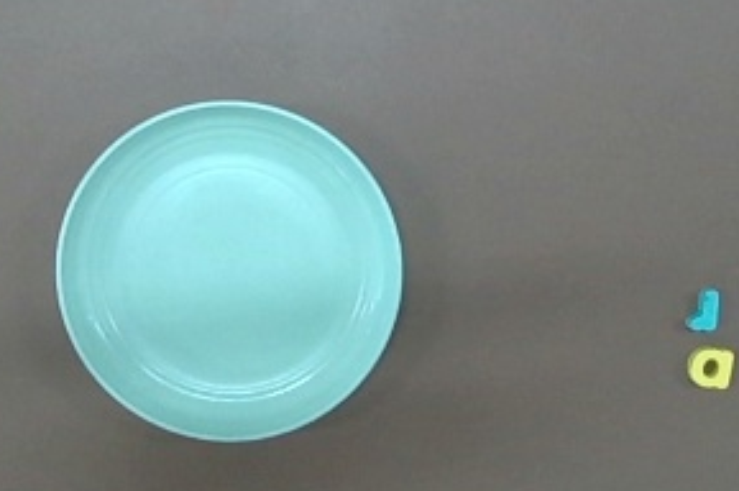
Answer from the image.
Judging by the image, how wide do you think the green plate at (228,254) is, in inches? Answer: 7.8 in
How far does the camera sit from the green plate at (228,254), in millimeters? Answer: 586 mm
